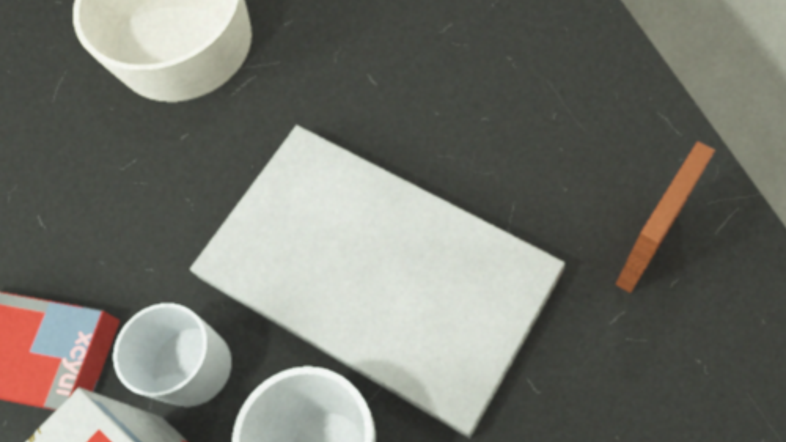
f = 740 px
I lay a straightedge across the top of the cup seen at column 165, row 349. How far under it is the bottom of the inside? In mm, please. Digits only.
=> 50
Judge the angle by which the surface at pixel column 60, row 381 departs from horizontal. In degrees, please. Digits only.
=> 0
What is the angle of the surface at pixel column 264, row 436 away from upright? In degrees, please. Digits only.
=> 10
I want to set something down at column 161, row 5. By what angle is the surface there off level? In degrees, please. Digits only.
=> 1
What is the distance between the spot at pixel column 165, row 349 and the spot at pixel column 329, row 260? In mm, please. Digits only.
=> 130
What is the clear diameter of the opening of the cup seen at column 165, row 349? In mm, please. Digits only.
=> 56
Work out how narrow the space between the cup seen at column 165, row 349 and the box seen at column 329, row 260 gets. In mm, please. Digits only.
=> 27
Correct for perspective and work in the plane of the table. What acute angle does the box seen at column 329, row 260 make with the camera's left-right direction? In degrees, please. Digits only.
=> 32
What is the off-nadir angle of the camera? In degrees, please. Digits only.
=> 25
